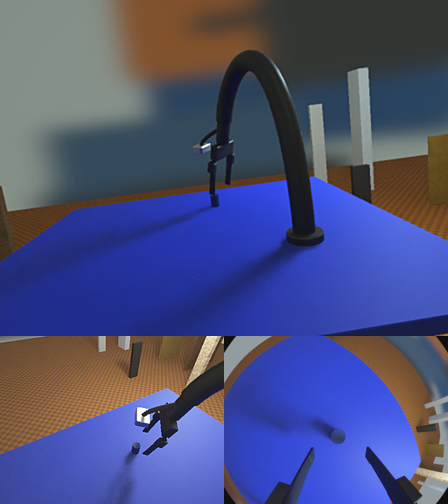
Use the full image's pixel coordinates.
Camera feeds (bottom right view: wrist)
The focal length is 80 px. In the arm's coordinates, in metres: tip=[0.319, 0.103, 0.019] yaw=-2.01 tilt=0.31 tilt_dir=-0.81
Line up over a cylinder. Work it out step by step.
Cylinder: pixel (337, 436)
Where the gripper would land: (335, 446)
Gap right in the picture ≈ -0.002 m
Gap up in the picture ≈ 0.030 m
Picture right, in the arm's axes = (cos(yaw), sin(yaw)) = (cos(-2.01), sin(-2.01)) = (-0.425, -0.905)
Picture up, in the arm's axes = (-sin(yaw), cos(yaw)) = (0.905, -0.425)
Move = gap right × picture right + gap up × picture up = -0.002 × (-0.425, -0.905) + 0.030 × (0.905, -0.425) = (0.028, -0.011) m
Target = tip + move = (0.319, 0.103) + (0.028, -0.011) = (0.347, 0.092) m
Distance to move = √(0.028² + (-0.011)²) = 0.030 m
Lined up before the move (within 0.02 m)? 0.030 ≥ 0.02, so no
